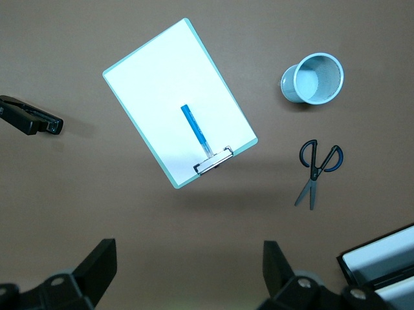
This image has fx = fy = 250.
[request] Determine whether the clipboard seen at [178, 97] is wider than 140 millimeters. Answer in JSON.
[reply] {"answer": true}
